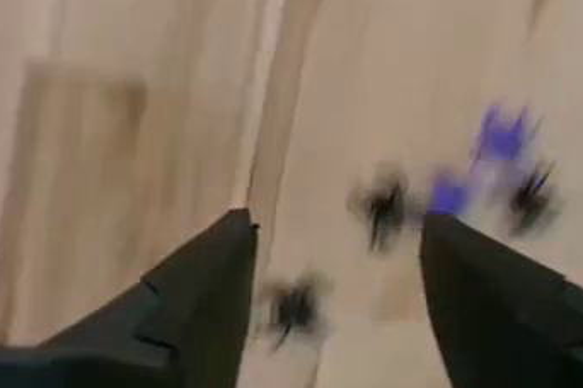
Estimate the left/right move needed to align the gripper with the black spider @ x=534, y=196.
Answer: Best guess: 9.3 cm right.
How much more forward travel do the fingers need to be level with the black spider @ x=534, y=196?
Answer: 11.9 cm in the pointing direction.
